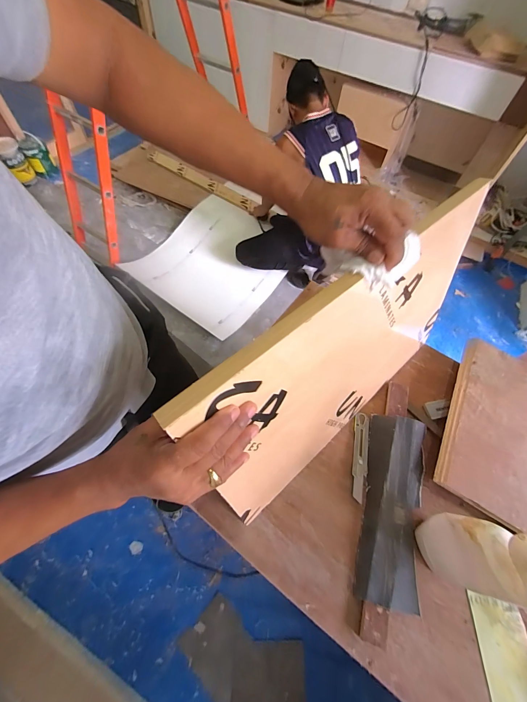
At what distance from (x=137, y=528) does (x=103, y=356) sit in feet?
3.680

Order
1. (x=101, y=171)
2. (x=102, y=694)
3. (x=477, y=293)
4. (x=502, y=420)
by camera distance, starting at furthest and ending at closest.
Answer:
(x=477, y=293) > (x=101, y=171) > (x=102, y=694) > (x=502, y=420)

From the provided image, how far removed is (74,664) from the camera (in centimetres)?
91.4

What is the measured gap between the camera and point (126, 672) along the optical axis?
0.936 meters

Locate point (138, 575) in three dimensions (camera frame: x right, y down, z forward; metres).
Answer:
(-0.465, 0.833, 1.048)

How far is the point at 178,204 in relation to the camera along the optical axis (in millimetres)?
2085

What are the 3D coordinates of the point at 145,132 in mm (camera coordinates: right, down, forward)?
(-129, -239, 309)

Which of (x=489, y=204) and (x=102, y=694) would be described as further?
(x=489, y=204)

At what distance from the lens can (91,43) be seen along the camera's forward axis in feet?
0.764

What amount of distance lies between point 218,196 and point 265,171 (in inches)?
79.33

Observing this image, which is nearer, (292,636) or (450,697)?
(450,697)

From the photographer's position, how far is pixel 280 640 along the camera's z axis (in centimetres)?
99.2

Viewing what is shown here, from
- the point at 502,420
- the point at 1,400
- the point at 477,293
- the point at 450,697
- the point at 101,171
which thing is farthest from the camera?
the point at 477,293

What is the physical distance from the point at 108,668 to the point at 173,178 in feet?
8.820

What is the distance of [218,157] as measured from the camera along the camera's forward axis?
1.006ft

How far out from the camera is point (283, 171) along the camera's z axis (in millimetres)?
306

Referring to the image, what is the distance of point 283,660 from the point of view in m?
0.934

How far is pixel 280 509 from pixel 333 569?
0.418 feet

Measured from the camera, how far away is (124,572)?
1.045m

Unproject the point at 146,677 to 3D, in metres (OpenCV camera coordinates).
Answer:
(-0.388, 1.086, 0.937)

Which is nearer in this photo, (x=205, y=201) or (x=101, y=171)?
(x=101, y=171)

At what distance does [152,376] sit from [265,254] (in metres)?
1.336

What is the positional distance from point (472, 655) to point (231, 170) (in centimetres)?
77.4
